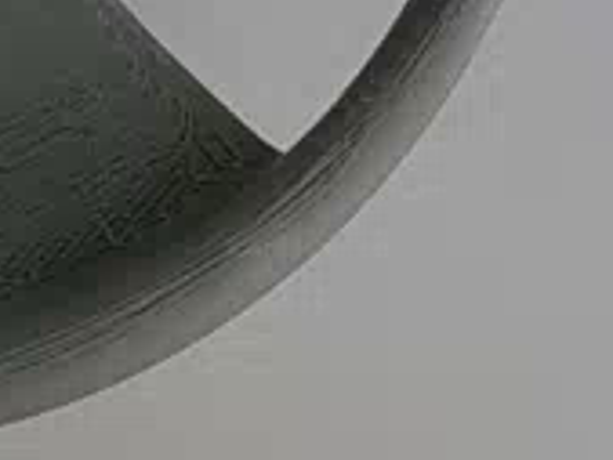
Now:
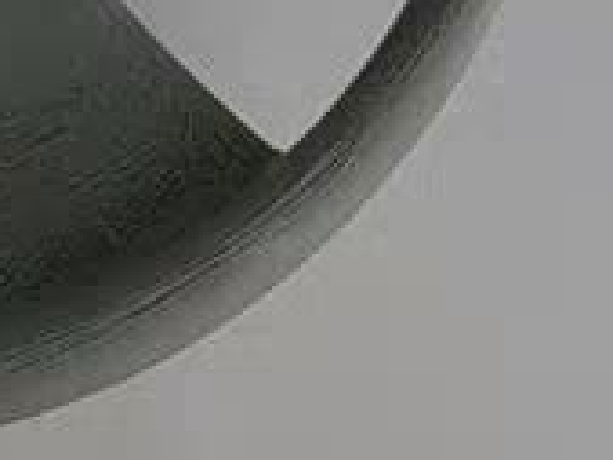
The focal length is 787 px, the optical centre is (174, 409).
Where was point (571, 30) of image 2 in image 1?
[517, 24]
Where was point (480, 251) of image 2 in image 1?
[433, 223]
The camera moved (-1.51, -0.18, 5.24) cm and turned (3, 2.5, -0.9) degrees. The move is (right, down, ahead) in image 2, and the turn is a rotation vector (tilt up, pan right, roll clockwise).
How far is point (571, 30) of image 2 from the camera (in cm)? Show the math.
Same point in image 1: (517, 24)
Lens distortion: small
Without the rotation = (517, 24) rotated by (-3, -2.5, 0.9) degrees = (475, 85)
Shift in x = 475 − 571 = -96 px
Pixels from centre = 475 − 174 = 301 px
Depth = (focal length × move right − pixels from centre × move ahead) ÷ shift = (787 × (-1.51) − 301 × 5.24) ÷ (-96) = (-1188.37 − 1577.24) ÷ (-96) = -2765.61 ÷ (-96) = 28.8 cm
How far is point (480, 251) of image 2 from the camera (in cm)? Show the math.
Same point in image 1: (433, 223)
Lens distortion: small
Without the rotation = (433, 223) rotated by (-3, -2.5, 0.9) degrees = (395, 272)
Shift in x = 395 − 480 = -85 px
Pixels from centre = 395 − 174 = 221 px
Depth = (focal length × move right − pixels from centre × move ahead) ÷ shift = (787 × (-1.51) − 221 × 5.24) ÷ (-85) = (-1188.37 − 1158.04) ÷ (-85) = -2346.41 ÷ (-85) = 27.6 cm
